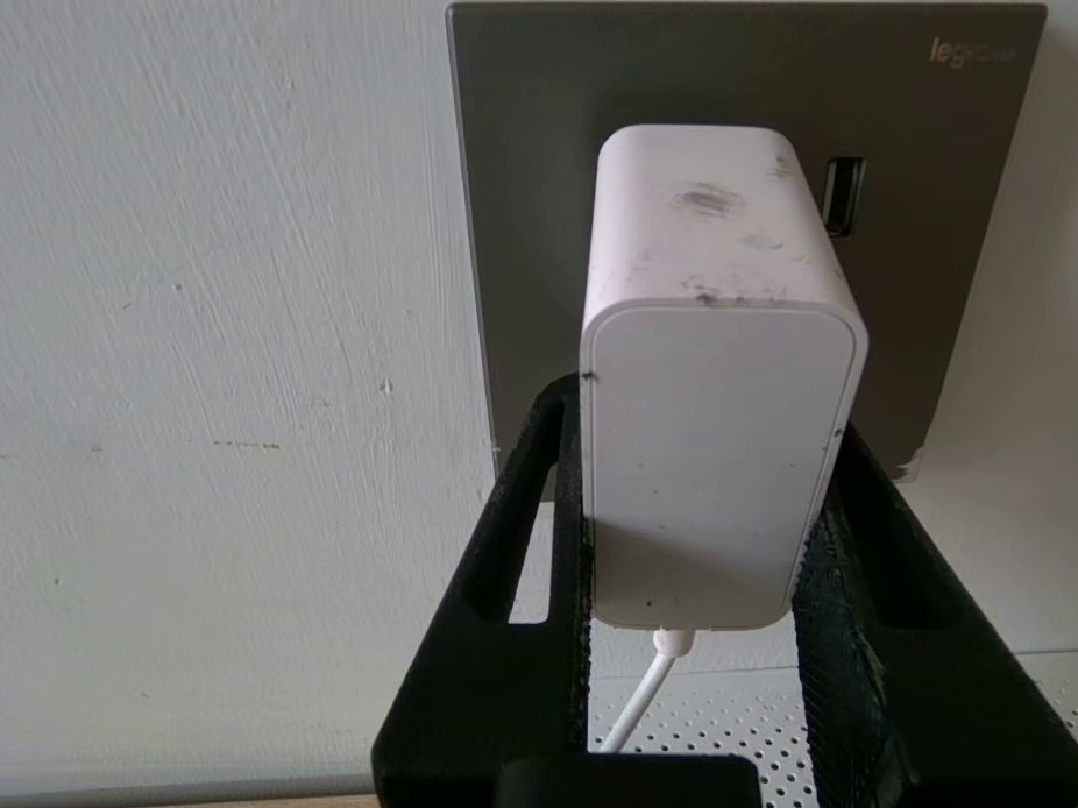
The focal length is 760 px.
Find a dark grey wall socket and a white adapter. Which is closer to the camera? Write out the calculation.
Dark grey wall socket: at (887, 83), depth ≈ 11.8 cm
White adapter: at (722, 339), depth ≈ 8.2 cm
Compare the depths: 8.2 < 11.8
Closer to the camera: white adapter
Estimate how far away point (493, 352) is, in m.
0.141
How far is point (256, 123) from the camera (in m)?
0.128
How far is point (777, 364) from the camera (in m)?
0.084
